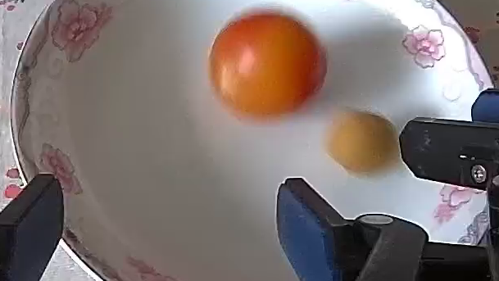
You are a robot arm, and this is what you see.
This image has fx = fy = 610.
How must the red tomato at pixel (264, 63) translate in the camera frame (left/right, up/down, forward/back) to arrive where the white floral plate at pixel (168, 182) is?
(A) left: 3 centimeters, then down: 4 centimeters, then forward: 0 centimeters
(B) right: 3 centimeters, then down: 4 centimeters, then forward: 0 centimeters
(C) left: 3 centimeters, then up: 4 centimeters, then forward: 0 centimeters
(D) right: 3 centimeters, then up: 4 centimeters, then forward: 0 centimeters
A
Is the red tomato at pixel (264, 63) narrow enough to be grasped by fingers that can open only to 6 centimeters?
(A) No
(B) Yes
B
